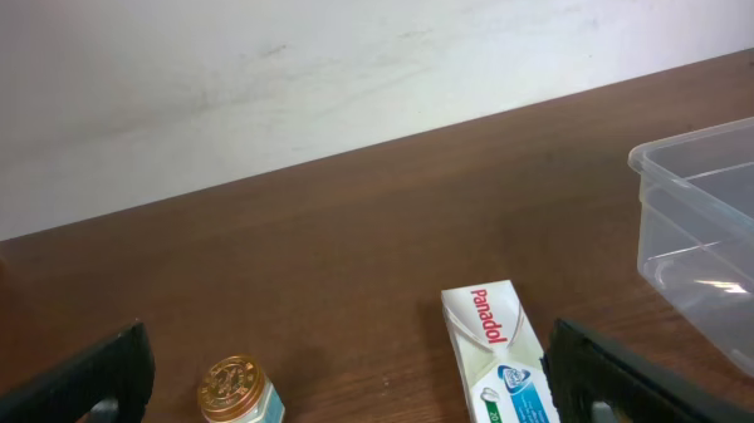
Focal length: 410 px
- Is the small gold-lidded jar inside 0.3m of the manipulator's finger tips?
[1] Yes
[2] No
- [1]
- I need to know whether the container seen at [694, 166] is less than 0.4m from the hand's fingertips.
[1] Yes
[2] No
- [1]
- From fingertips to the white Panadol box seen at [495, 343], what's the distance?
[1] 0.09m
[2] 0.19m
- [2]
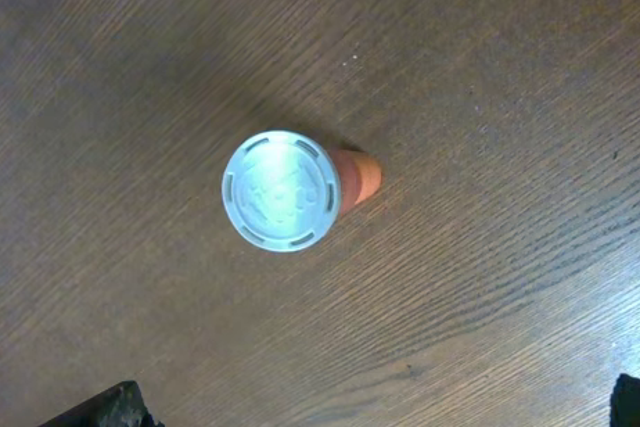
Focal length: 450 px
- Is the white cap inside 0.082m of the manipulator's finger tips?
[1] Yes
[2] No
- [1]
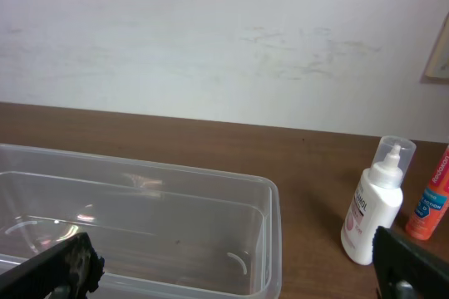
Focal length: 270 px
- Is the container seen at [179, 223] inside 0.1m of the manipulator's finger tips?
[1] No
[2] Yes
- [1]
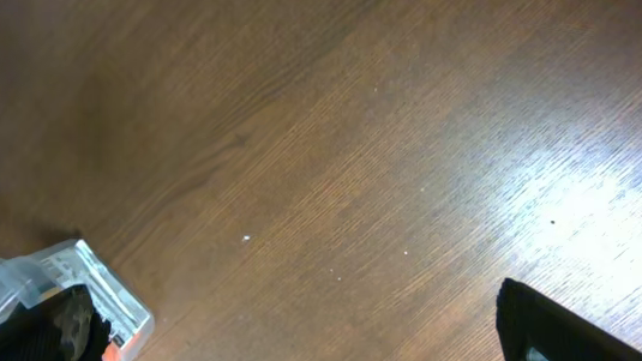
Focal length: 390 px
- Is the container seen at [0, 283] inside 0.39m of the manipulator's finger tips?
[1] Yes
[2] No
- [1]
